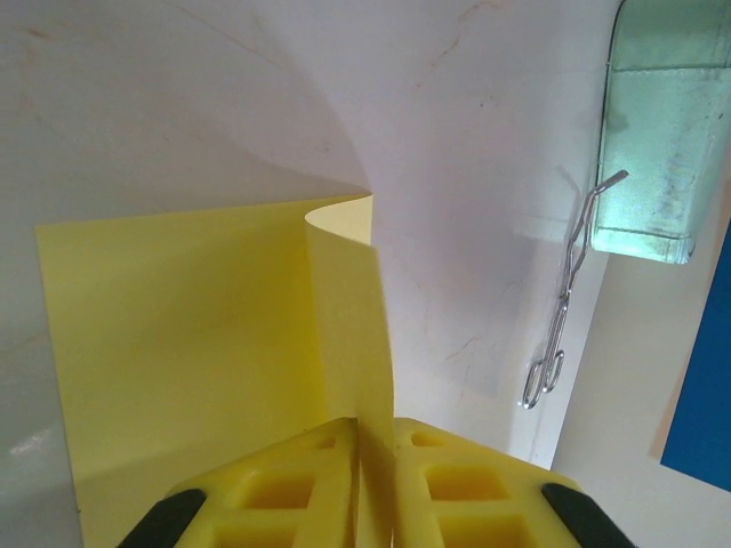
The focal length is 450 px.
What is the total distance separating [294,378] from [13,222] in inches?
3.38

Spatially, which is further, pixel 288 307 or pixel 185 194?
pixel 288 307

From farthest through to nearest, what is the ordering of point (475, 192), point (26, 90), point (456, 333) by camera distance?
point (456, 333) → point (475, 192) → point (26, 90)

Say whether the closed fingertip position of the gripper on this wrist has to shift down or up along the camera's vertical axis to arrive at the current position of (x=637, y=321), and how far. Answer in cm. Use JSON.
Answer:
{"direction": "down", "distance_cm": 3.5}

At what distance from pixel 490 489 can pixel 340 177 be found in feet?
0.312

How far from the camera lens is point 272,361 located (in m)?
0.130

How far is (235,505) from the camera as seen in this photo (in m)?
0.063

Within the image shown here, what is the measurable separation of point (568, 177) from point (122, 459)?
1.155 ft

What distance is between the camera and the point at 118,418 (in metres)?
0.096

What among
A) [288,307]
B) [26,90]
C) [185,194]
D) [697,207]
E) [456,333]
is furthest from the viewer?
[697,207]

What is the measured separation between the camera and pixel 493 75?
0.674ft

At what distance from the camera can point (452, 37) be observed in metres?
0.170

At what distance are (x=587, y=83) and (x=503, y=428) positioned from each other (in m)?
0.281

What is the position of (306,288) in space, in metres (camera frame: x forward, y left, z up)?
(0.135, 0.018, -0.004)

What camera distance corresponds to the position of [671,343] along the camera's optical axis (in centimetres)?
62.8

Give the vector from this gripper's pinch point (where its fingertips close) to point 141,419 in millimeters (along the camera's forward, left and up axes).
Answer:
(7, 52, 2)

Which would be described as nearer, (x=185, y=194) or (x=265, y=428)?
(x=185, y=194)

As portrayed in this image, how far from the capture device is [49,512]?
0.089m

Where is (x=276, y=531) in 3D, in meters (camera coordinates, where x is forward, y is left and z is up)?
(0.058, 0.012, -0.034)

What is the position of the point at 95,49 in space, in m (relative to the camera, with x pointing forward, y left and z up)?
(0.077, 0.047, 0.039)

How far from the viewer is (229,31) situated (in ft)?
0.316

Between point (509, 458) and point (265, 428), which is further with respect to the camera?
point (265, 428)

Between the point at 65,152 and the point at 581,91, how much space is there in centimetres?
35.1

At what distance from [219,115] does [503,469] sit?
9.0 centimetres

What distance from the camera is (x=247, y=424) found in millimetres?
128

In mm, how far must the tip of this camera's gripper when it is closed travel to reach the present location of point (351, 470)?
23

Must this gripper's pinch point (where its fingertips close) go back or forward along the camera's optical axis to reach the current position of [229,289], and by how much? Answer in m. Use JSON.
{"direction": "forward", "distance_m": 0.019}
